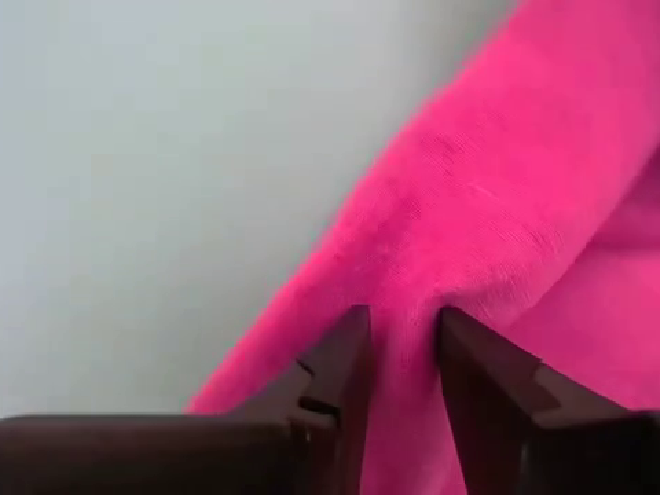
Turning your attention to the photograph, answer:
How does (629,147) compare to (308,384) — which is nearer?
(308,384)

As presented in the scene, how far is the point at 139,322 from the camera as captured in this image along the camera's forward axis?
0.418ft

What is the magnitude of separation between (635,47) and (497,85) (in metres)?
0.041

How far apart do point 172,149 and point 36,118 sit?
0.136 feet

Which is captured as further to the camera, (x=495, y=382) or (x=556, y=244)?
(x=556, y=244)

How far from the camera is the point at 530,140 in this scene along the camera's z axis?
0.372 feet

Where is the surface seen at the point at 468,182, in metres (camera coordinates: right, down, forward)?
(0.036, -0.017, 0.112)

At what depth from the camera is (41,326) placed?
127 millimetres

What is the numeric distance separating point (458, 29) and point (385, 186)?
0.068m

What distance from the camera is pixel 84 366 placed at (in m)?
0.125

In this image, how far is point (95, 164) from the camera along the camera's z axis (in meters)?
0.135

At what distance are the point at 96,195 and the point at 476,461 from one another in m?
0.122

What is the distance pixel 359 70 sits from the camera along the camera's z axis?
0.140 m

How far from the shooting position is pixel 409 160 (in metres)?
0.115

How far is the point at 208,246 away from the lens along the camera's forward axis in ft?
0.430

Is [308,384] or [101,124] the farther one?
[101,124]

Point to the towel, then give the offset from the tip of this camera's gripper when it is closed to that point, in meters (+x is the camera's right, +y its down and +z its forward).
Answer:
(399, 310), offset (-0.001, -0.004, -0.003)

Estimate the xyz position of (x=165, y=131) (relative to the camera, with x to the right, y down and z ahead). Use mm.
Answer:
(-49, -35, 137)
